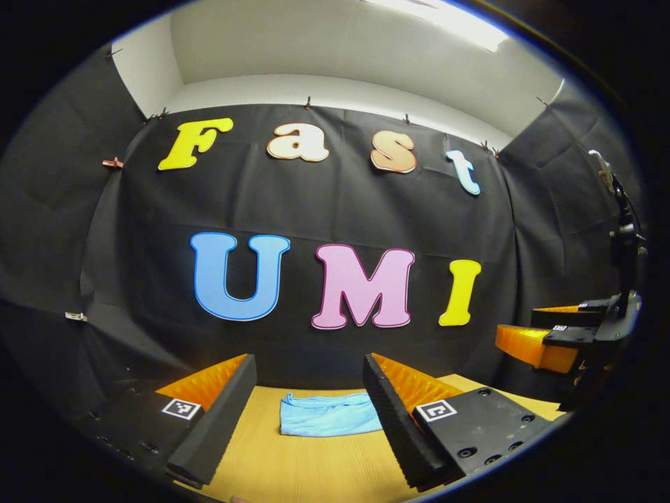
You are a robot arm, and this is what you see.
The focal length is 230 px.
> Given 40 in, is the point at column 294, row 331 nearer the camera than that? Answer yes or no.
yes
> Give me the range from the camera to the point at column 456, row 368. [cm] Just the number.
76.1
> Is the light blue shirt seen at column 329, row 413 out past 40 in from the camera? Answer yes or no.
no
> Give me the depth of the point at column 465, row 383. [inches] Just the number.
26.4
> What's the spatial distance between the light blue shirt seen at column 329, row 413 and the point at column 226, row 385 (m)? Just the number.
0.688
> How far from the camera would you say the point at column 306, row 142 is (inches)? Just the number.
31.6
